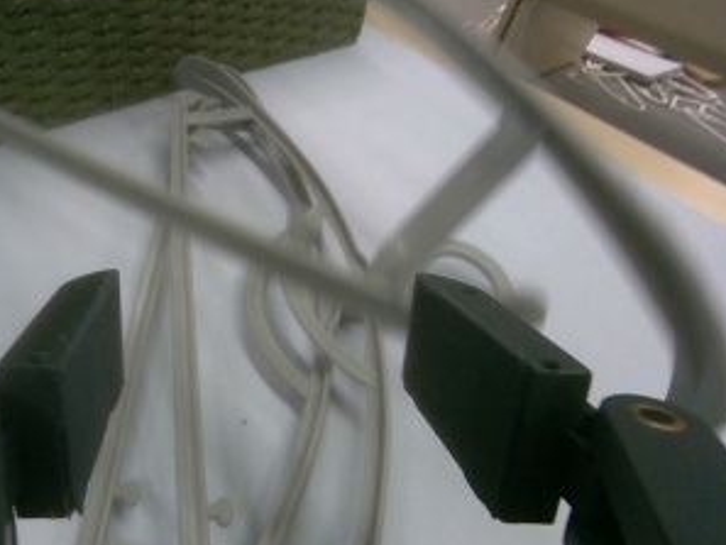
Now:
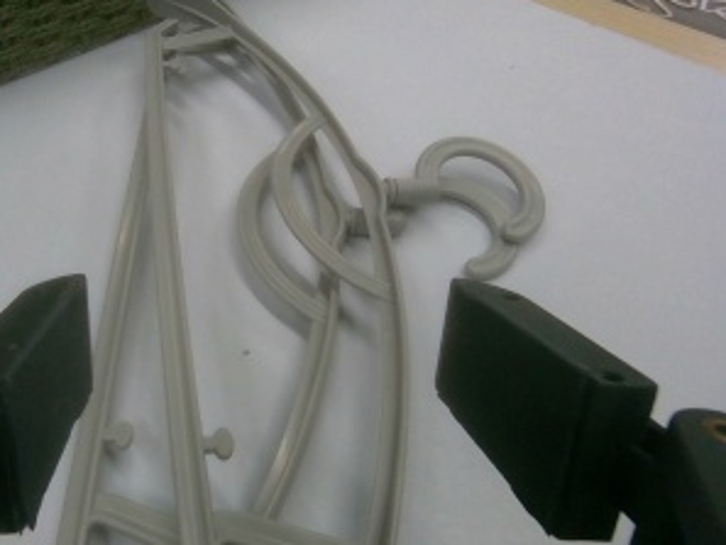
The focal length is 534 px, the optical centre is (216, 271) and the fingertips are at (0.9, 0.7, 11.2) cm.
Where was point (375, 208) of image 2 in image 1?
[368, 298]
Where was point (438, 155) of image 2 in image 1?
[429, 253]
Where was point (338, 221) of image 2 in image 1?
[334, 308]
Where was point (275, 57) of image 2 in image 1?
[286, 140]
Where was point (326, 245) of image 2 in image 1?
[322, 329]
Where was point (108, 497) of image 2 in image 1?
out of view
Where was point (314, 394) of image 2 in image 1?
[304, 466]
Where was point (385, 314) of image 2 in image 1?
[371, 400]
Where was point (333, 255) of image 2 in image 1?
[328, 340]
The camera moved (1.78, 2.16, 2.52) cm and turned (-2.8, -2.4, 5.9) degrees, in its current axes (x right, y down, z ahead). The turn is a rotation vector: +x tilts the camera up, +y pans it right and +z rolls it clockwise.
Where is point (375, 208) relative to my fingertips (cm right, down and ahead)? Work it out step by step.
In image 1: (368, 298)
Lens distortion: small
Without the rotation = (368, 298) rotated by (2.8, 2.4, -5.9) degrees = (393, 255)
Shift in y = 255 − 208 = 47 px
Pixels from centre = 255 − 271 = -16 px
Depth = (focal length × move down − pixels from centre × move ahead) / shift = (534 × 2.16 − (-16) × 2.52) / 47 = (1153.44 − (-40.32)) / 47 = 1193.76 / 47 = 25.4 cm
Right of the camera = (x − centre x) × depth / focal length = (375 − 216) × 25.4 / 534 = 7.6 cm
Down from the camera = (y − centre y) × depth / focal length = (208 − 271) × 25.4 / 534 = -3.0 cm
From the fingertips = (right, down, depth) − fingertips = (7.6, -3.0, 25.4) − (0.9, 0.7, 11.2) = (6.7, -3.7, 14.2) cm
Is that point where the fingertips would close? no
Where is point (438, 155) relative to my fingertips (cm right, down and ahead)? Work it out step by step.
In image 1: (429, 253)
Lens distortion: small
Without the rotation = (429, 253) rotated by (2.8, 2.4, -5.9) degrees = (452, 203)
Shift in y = 203 − 155 = 48 px
Pixels from centre = 203 − 271 = -68 px
Depth = (focal length × move down − pixels from centre × move ahead) / shift = (534 × 2.16 − (-68) × 2.52) / 48 = (1153.44 − (-171.36)) / 48 = 1324.8 / 48 = 27.6 cm
Right of the camera = (x − centre x) × depth / focal length = (438 − 216) × 27.6 / 534 = 11.5 cm
Down from the camera = (y − centre y) × depth / focal length = (155 − 271) × 27.6 / 534 = -6.0 cm
From the fingertips = (right, down, depth) − fingertips = (11.5, -6.0, 27.6) − (0.9, 0.7, 11.2) = (10.6, -6.7, 16.4) cm
Is that point where the fingertips would close? no
